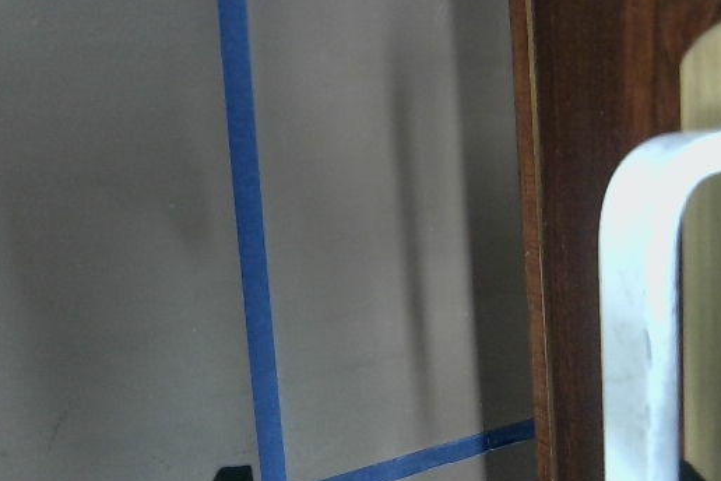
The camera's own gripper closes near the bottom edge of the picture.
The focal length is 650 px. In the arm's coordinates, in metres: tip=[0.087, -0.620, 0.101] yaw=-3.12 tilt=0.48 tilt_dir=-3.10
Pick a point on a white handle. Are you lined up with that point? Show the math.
White handle: at (640, 354)
Where the gripper would land: (305, 368)
Error right in the picture ≈ 0.025 m
Error up in the picture ≈ 0.036 m
Picture right, in the arm's axes = (cos(yaw), sin(yaw)) = (cos(-3.12), sin(-3.12)) = (-1.000, -0.022)
Picture up, in the arm's axes = (-sin(yaw), cos(yaw)) = (0.022, -1.000)
Move = error right * picture right + error up * picture up = 0.025 * (-1.000, -0.022) + 0.036 * (0.022, -1.000) = (-0.024, -0.037) m
Goal = tip + move = (0.087, -0.620) + (-0.024, -0.037) = (0.063, -0.657) m
Length of the move = sqrt((-0.024)^2 + (-0.037)^2) = 0.044 m
Lined up (within 0.02 m)? 0.044 >= 0.02, so no
